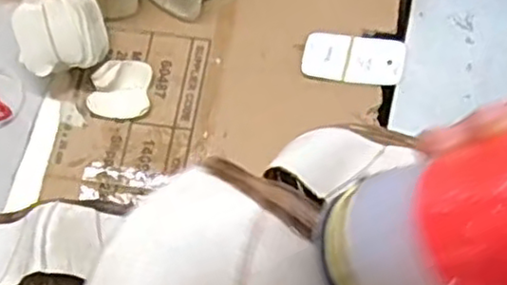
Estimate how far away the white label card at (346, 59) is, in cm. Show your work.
Opposite edges: (301, 55), (403, 65)
Real size ≈ 10.8 cm
Apparent size = √((403 - 301)² + (65 - 55)²) = 102 px
Focal length ≈ 670 px
Distance from the camera = focal length · real size / apparent size = 670 · 10.8 / 102 = 70.9 cm
